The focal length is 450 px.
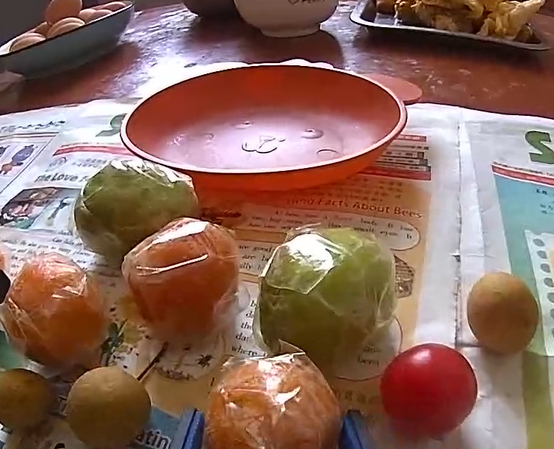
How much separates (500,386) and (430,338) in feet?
0.10

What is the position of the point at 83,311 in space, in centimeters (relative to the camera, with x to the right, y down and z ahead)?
(-6.4, 2.7, 13.8)

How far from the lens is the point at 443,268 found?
172 millimetres

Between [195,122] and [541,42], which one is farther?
[541,42]

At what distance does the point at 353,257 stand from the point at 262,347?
47 mm

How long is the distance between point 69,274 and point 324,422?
9.6 centimetres

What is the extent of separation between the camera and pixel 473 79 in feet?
1.08

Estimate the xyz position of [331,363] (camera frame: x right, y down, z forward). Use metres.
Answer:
(0.016, 0.041, 0.128)

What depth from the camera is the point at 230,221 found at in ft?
0.68

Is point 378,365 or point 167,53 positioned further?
point 167,53

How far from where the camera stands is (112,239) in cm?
17.4

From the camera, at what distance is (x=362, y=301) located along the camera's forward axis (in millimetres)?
126

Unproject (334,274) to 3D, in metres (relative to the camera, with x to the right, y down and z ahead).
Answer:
(0.016, 0.014, 0.125)

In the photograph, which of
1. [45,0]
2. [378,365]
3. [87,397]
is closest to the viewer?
[87,397]

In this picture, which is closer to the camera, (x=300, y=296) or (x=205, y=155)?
(x=300, y=296)

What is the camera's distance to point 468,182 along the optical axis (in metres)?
0.21

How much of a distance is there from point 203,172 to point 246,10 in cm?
30.0

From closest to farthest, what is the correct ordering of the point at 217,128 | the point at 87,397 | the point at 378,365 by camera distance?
the point at 87,397, the point at 378,365, the point at 217,128

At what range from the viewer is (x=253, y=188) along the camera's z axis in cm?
19.8

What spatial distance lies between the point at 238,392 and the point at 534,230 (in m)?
0.16

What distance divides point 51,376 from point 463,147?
0.764ft

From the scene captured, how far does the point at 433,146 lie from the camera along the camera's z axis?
0.24 meters

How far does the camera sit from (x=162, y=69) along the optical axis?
40.4 centimetres
